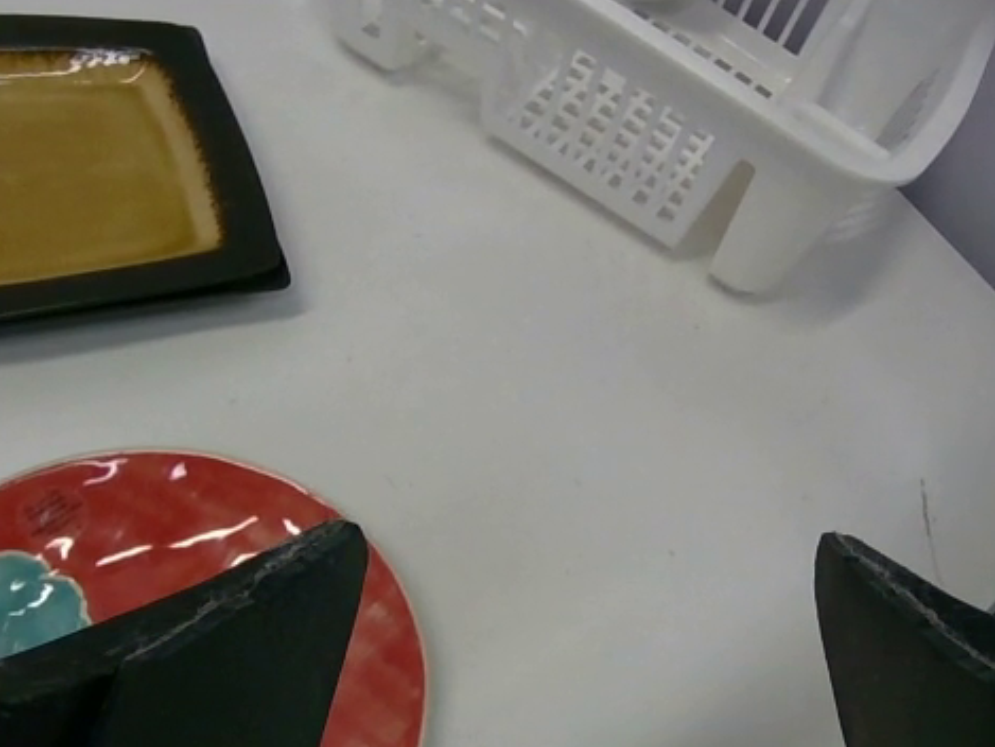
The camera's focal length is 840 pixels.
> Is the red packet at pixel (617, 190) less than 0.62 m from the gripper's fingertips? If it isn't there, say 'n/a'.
n/a
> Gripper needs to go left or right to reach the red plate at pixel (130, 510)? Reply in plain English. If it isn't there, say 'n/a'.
Going by the photo, left.
